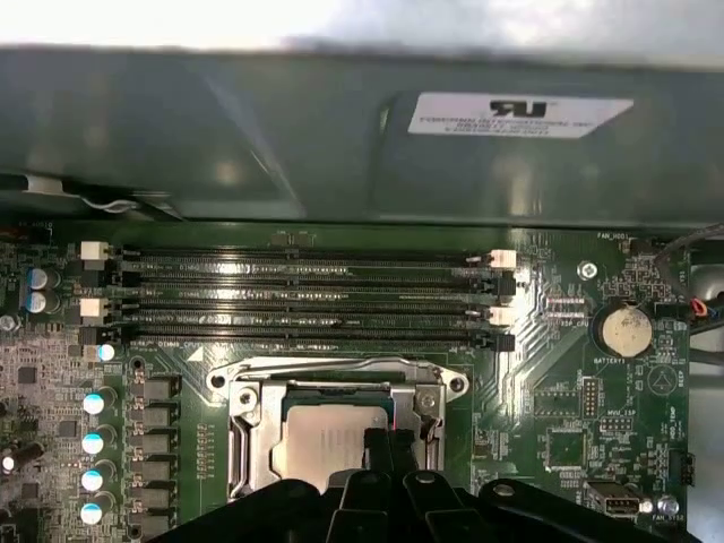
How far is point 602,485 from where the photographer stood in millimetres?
177

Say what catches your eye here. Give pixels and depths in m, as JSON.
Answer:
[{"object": "coin battery", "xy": [625, 330], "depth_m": 0.174}, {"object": "cpu cover", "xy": [243, 434], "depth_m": 0.171}]

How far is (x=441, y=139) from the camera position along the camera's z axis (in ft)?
0.26

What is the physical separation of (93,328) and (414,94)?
0.14 m

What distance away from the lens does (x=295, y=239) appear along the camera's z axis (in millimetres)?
176

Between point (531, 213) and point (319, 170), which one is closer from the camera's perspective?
point (319, 170)

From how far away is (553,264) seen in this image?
7.08 inches

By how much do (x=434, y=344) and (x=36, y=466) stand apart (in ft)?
0.53

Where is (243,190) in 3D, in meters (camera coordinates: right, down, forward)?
(-0.034, -0.025, 0.133)

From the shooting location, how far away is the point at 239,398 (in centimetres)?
17.0

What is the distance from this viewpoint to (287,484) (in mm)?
111

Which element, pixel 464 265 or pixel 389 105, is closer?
pixel 389 105

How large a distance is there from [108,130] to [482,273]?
0.13m

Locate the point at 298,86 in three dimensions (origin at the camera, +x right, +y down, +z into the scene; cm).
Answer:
(-0.8, -2.6, 6.1)

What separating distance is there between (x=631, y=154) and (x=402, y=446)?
4.11 inches

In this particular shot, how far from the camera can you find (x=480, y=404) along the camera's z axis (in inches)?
7.03

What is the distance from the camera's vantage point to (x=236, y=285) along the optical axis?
0.573ft

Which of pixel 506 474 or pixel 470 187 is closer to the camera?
pixel 470 187
